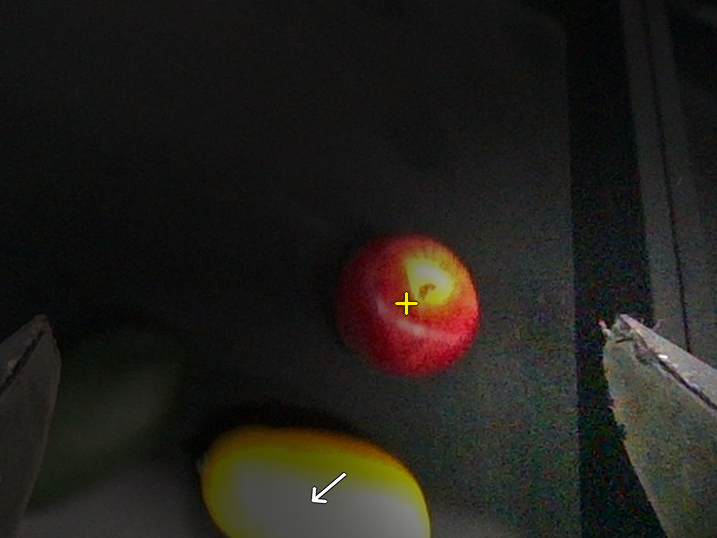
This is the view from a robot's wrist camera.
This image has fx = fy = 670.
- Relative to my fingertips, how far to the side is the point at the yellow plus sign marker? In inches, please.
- right by 2.9 inches
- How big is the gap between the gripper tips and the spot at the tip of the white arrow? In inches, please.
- 10.2 inches
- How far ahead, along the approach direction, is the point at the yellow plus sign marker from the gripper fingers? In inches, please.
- 8.7 inches
